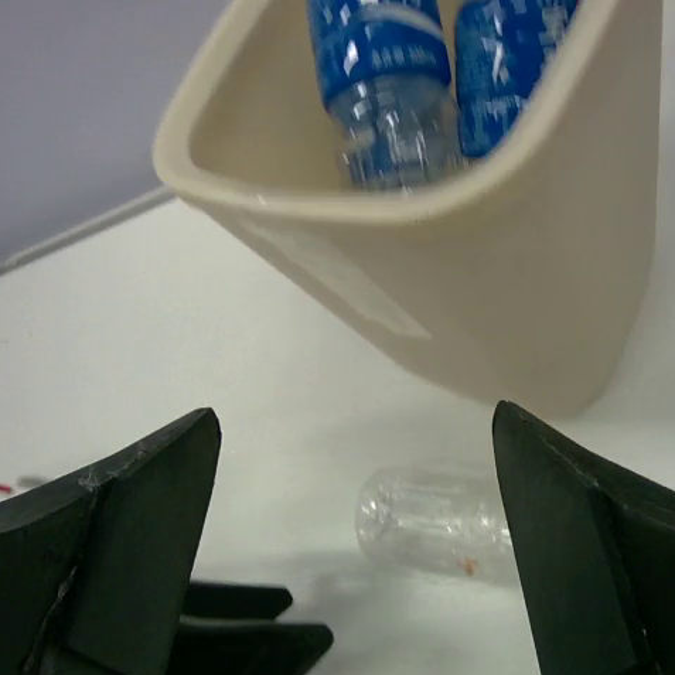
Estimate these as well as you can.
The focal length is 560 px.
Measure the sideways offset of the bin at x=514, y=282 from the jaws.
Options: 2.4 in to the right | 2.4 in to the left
2.4 in to the right
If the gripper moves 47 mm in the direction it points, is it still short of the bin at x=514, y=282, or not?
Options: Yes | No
Yes
